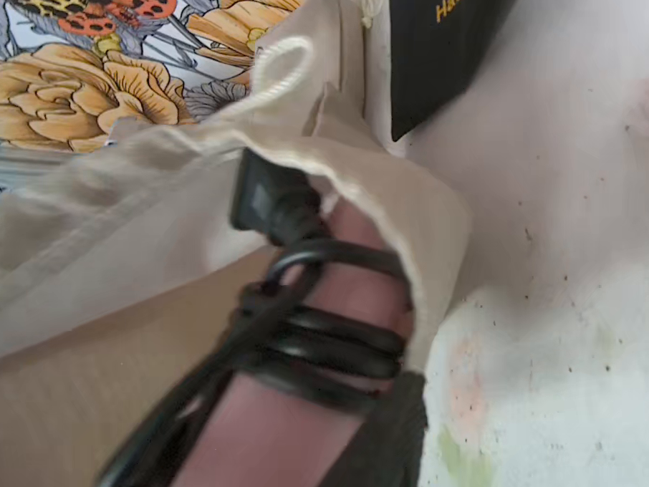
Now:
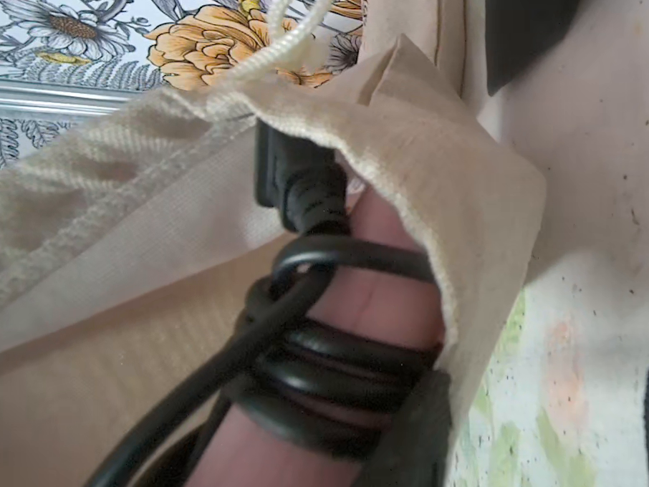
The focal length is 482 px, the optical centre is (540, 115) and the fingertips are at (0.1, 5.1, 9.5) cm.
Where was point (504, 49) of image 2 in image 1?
[409, 99]
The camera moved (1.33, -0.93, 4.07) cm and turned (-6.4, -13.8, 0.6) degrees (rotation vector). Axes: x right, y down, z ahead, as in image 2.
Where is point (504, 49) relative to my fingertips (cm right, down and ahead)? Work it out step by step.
Match in image 1: (409, 99)
Lens distortion: small
Without the rotation = (409, 99) rotated by (6.4, 13.8, -0.6) degrees = (527, 47)
Disparity in x = 527 − 504 = 23 px
Pixels from centre = 527 − 540 = -13 px
Depth = (focal length × move right − pixels from centre × move ahead) / disparity = (482 × 1.33 − (-13) × 4.07) / 23 = (641.06 − (-52.91)) / 23 = 693.97 / 23 = 30.2 cm
Right of the camera ≈ -2.2 cm
Down from the camera ≈ -3.8 cm
From the fingertips = (right, down, depth) − fingertips = (-2.2, -3.8, 30.2) − (0.1, 5.1, 9.5) = (-2.3, -8.9, 20.7) cm
Between the fingers? no
